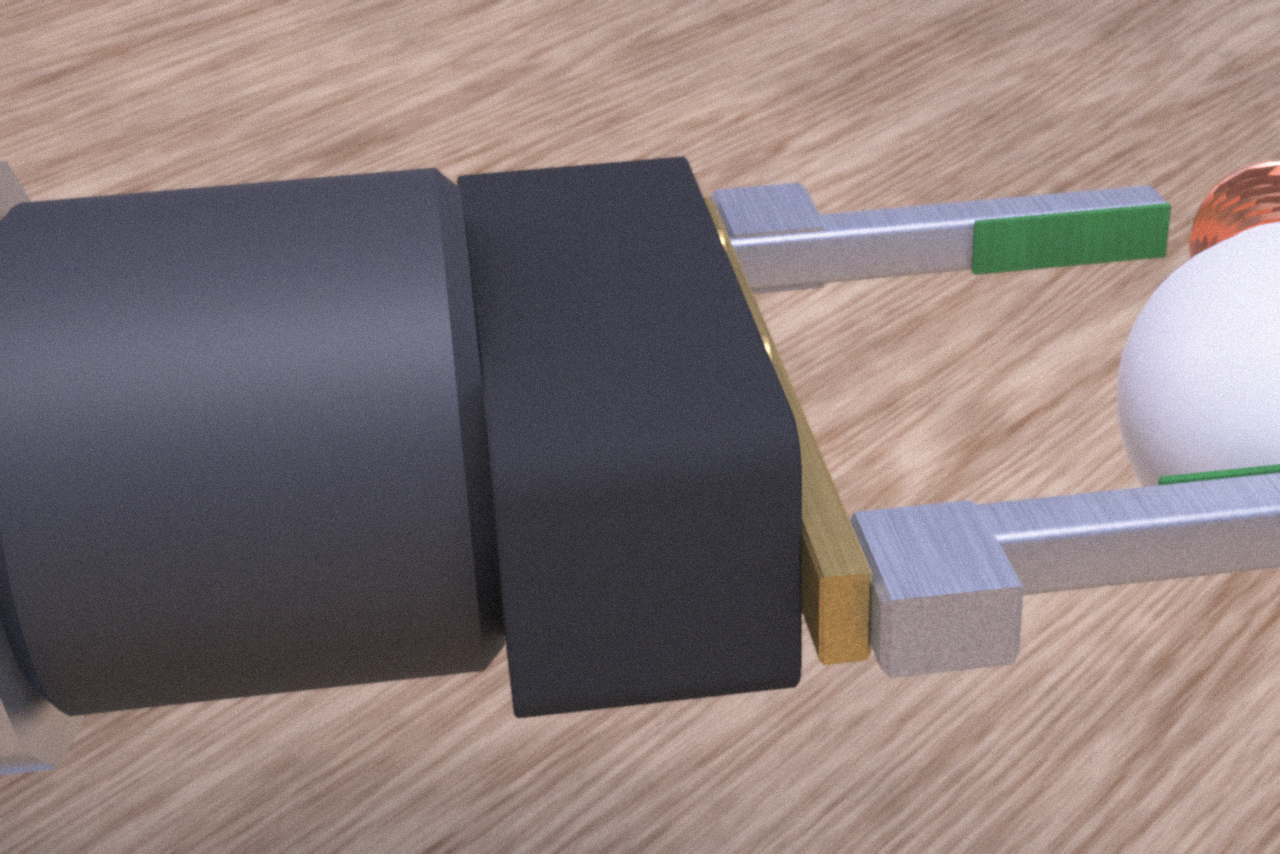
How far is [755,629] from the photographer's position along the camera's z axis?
0.22 m

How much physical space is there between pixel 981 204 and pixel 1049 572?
0.10m

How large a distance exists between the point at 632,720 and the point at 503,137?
0.29 meters

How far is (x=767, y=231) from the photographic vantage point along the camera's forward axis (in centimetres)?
29.5

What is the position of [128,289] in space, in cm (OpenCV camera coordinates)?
(-6.1, -1.6, 22.6)

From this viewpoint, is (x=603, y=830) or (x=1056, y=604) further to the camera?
(x=1056, y=604)

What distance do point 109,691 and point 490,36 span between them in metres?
0.54

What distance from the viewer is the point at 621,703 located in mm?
228

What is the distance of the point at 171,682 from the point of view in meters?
0.24

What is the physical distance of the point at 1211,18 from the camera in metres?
0.78

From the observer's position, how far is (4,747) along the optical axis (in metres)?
0.23

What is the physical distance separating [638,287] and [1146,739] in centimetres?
23.7

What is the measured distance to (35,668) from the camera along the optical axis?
0.23 meters

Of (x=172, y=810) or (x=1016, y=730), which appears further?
(x=1016, y=730)

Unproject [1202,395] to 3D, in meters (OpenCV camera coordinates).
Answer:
(0.070, -0.004, 0.238)

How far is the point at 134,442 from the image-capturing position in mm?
220

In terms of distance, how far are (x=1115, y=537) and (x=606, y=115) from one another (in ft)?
1.60

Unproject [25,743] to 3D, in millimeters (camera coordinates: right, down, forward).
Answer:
(-75, 39, 234)

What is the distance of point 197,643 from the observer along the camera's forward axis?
231 millimetres

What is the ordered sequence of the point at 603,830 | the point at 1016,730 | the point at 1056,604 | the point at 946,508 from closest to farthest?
the point at 946,508, the point at 603,830, the point at 1016,730, the point at 1056,604

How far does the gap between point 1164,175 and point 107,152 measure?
36.4cm

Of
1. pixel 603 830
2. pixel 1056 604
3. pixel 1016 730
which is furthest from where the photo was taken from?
pixel 1056 604

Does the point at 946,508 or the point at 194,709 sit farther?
the point at 194,709
